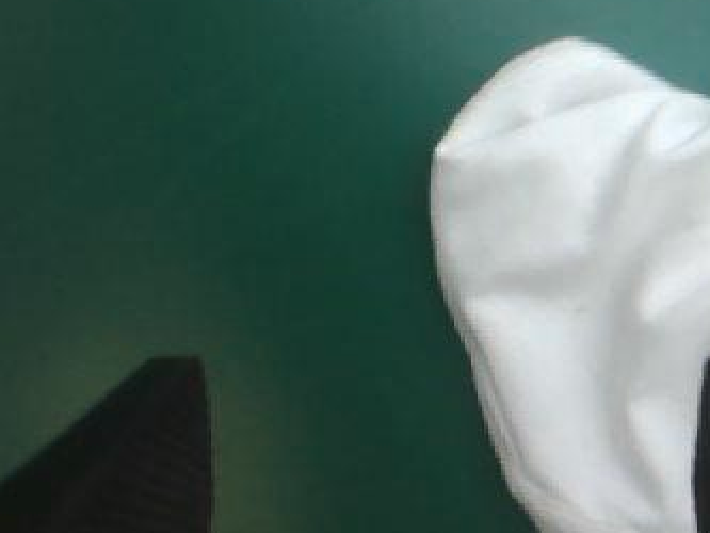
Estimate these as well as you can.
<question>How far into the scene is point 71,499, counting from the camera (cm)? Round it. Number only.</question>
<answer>9</answer>
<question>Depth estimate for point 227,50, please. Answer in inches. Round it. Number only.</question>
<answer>10</answer>
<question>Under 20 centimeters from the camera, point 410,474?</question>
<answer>No.</answer>
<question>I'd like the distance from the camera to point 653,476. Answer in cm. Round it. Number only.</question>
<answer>24</answer>
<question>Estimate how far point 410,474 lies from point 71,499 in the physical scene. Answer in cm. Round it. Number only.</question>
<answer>17</answer>
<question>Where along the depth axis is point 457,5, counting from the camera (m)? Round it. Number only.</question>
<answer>0.24</answer>
